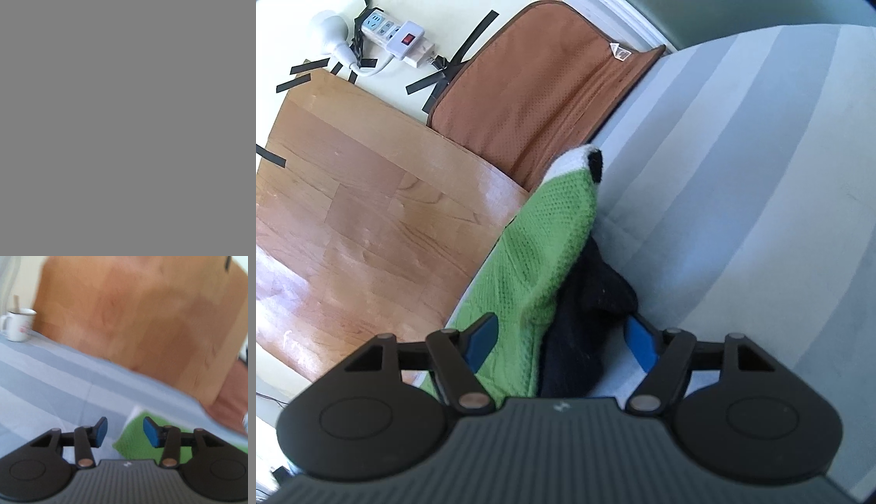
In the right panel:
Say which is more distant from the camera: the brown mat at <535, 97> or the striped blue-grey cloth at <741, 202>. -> brown mat
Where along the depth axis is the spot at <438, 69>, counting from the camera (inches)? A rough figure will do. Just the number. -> 16
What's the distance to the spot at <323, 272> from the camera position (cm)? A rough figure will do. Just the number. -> 46
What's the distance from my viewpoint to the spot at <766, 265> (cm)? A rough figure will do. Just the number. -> 10
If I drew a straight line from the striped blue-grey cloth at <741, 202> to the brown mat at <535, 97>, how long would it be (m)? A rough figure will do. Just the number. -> 0.42
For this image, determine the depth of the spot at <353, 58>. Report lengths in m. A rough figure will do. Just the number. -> 0.30
